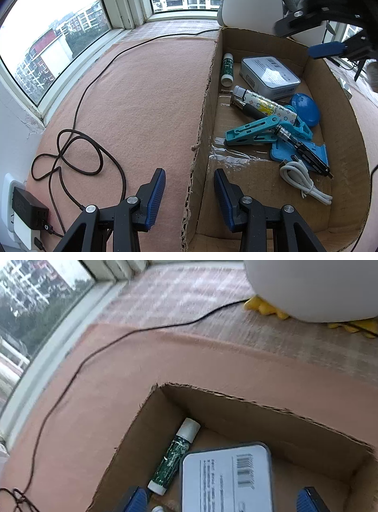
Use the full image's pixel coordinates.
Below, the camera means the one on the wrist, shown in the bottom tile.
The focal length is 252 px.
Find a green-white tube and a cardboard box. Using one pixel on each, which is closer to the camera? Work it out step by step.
Green-white tube: pixel (175, 456), depth ≈ 20.8 cm
Cardboard box: pixel (353, 462), depth ≈ 14.6 cm
Compare the depths: 14.6 < 20.8
Closer to the camera: cardboard box
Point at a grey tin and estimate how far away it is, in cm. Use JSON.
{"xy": [226, 492], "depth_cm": 17.0}
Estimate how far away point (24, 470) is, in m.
0.301
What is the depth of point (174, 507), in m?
0.205
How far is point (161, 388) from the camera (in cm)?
19.0
